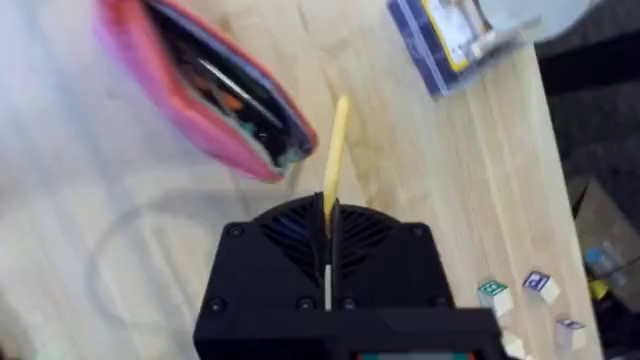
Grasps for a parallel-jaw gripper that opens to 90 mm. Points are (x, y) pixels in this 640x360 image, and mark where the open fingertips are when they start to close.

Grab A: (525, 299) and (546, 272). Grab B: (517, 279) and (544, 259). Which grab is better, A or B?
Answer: A

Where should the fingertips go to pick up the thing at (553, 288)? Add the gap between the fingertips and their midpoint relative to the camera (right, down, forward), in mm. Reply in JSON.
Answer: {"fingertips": [[528, 262], [541, 306]], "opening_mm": 73, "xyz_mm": [305, 160, 530]}

